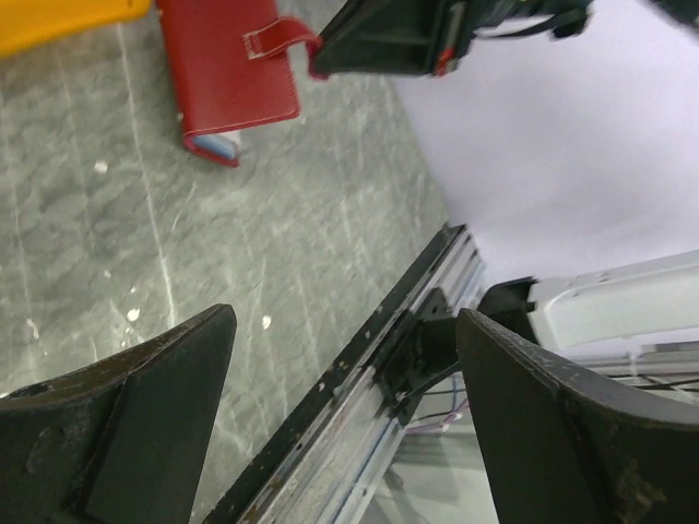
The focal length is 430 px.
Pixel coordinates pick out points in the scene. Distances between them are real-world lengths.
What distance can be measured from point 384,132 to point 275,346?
1.159 ft

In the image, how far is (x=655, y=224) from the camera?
595 mm

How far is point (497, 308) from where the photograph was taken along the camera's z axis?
42.9cm

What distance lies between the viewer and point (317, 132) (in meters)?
0.455

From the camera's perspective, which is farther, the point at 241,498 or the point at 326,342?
the point at 326,342

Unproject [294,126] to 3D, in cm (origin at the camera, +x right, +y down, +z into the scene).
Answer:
(-5.4, -13.9, 42.7)

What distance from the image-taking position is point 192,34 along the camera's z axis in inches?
10.88

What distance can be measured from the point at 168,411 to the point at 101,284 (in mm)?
182

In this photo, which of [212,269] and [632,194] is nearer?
[212,269]

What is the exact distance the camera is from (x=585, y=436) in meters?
0.074

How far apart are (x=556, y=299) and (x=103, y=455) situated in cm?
39.0

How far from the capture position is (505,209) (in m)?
0.692

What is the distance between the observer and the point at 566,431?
0.265 ft

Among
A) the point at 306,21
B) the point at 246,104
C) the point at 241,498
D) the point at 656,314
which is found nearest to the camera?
the point at 246,104

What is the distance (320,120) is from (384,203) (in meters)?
0.131

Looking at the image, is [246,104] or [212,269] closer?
[246,104]

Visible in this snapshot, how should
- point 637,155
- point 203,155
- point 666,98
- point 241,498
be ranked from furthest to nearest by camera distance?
point 637,155 → point 666,98 → point 203,155 → point 241,498

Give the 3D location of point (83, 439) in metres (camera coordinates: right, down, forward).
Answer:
(-0.045, 0.029, 0.071)

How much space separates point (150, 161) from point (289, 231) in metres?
0.133

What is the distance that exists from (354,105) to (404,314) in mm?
265

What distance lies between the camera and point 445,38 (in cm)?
27.9

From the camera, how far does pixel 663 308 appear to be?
346mm

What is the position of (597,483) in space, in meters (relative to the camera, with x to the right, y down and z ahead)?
(0.042, 0.037, 0.071)
